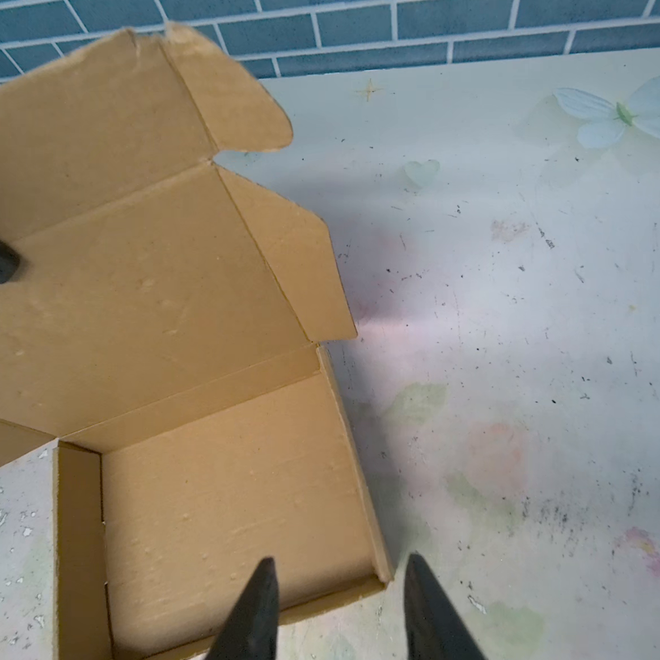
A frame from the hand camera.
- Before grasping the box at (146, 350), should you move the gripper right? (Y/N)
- N.
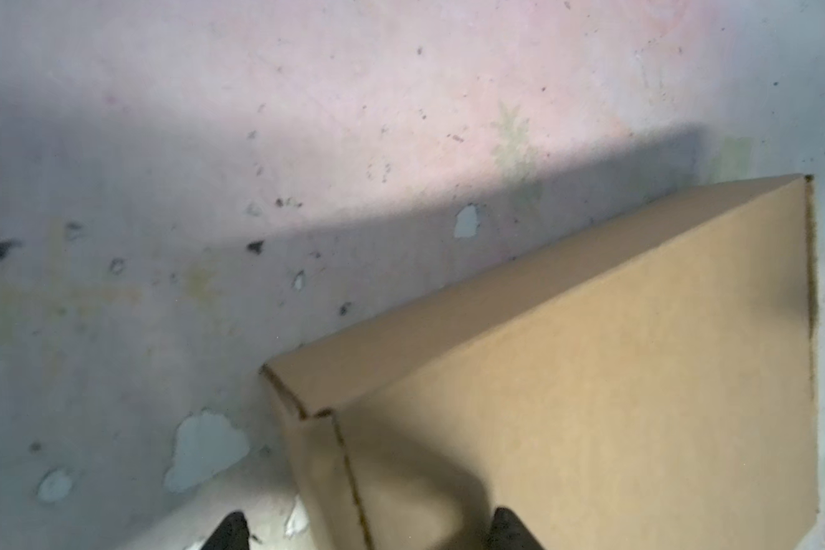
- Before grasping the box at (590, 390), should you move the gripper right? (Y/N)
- Y.
